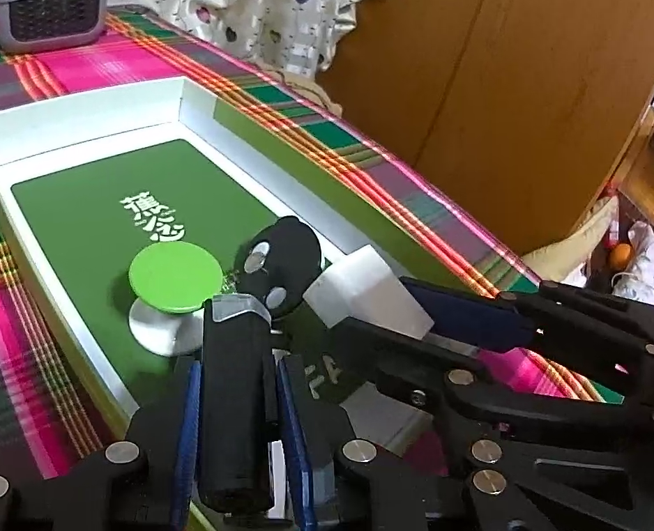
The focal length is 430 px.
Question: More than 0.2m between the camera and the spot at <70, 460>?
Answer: No

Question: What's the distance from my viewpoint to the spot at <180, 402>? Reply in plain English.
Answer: 0.092m from the camera.

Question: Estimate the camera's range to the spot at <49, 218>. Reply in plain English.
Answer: Approximately 0.175m.

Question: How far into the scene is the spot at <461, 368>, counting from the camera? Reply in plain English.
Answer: The camera is 0.114m from the spot at <461, 368>.

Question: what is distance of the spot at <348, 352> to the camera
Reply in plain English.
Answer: Depth: 0.136m.

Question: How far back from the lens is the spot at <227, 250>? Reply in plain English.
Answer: That's 0.201m.

